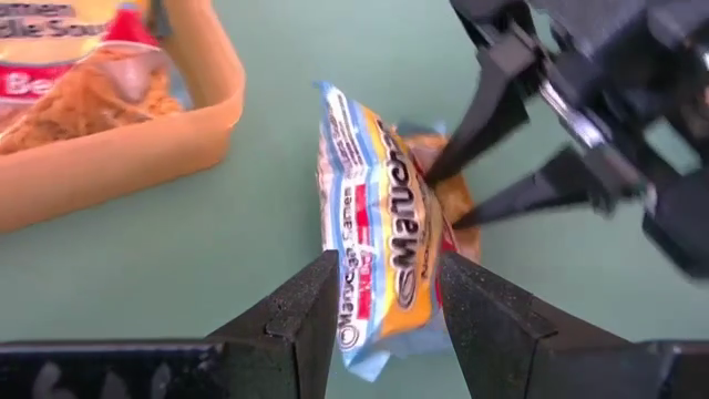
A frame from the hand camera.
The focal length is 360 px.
Input: The tan tray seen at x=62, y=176 sits on which side of the fingers, left or right?
Output: left
Input: What distance is the tan tray from the camera at? I need it in mm. Number only.
Output: 148
